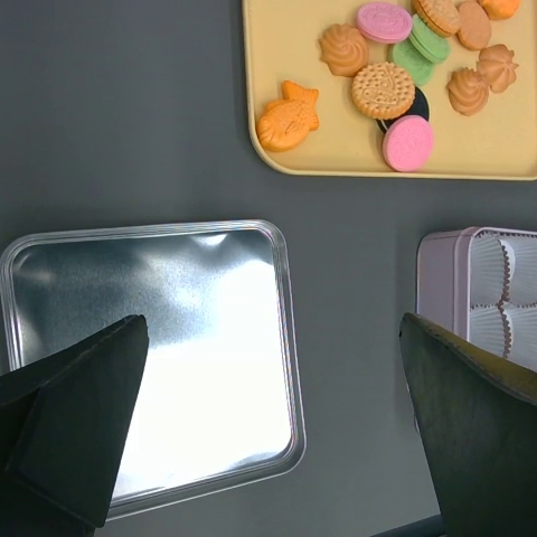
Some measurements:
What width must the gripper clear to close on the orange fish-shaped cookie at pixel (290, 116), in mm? Approximately 35 mm
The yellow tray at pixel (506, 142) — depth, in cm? Approximately 41.0 cm
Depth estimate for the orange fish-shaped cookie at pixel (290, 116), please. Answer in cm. Approximately 31.3 cm
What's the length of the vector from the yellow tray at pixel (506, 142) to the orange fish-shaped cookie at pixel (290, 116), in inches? Approximately 9.1 in
